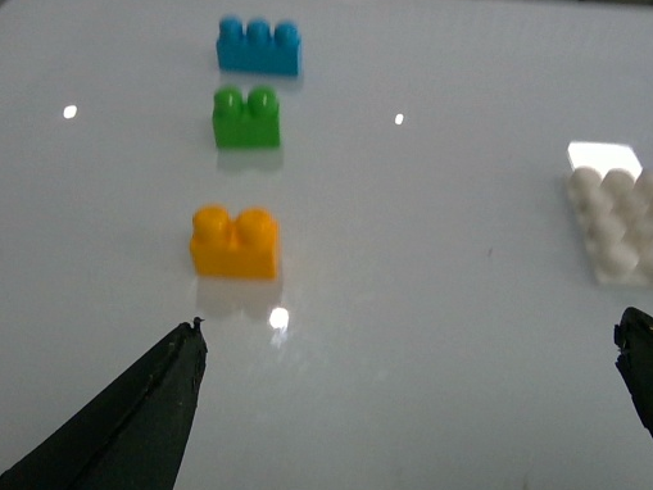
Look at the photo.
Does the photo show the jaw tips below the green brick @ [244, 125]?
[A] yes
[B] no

[A] yes

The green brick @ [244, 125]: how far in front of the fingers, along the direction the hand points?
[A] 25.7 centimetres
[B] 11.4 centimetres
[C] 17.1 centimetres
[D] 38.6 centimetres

[D] 38.6 centimetres

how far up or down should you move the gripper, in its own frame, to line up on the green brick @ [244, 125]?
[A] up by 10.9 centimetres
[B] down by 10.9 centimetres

[B] down by 10.9 centimetres

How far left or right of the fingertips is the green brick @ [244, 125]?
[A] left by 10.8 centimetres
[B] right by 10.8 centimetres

[A] left by 10.8 centimetres

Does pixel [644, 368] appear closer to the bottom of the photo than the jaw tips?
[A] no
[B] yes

[B] yes

